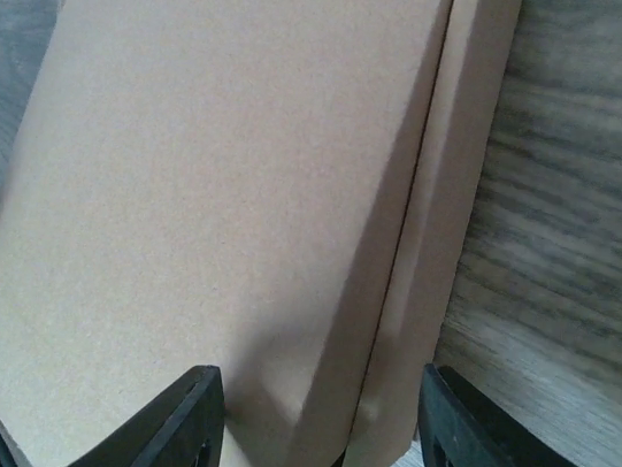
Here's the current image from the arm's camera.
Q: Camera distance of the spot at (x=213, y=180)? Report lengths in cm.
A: about 11.7 centimeters
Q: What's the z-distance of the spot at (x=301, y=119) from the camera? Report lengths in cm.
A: about 10.5 centimeters
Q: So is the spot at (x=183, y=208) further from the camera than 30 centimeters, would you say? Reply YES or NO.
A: NO
